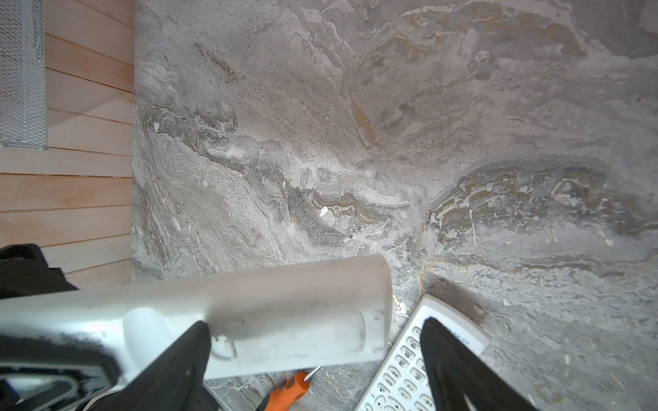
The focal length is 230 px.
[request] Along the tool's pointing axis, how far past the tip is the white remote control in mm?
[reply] About 47mm
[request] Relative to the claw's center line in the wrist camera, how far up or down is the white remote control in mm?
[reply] Down by 140mm
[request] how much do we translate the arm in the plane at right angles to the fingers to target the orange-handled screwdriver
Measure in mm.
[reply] Left by 24mm and down by 217mm
